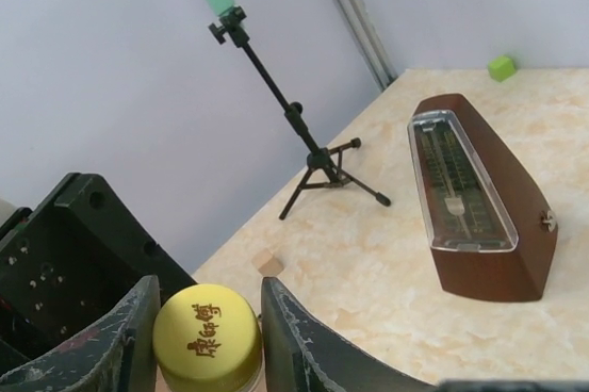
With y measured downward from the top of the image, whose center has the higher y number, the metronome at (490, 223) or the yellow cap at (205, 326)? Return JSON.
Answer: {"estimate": "the yellow cap"}
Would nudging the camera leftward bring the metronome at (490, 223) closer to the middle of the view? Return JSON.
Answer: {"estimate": "no"}
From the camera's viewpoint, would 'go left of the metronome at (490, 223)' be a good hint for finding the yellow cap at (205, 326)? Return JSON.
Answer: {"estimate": "yes"}
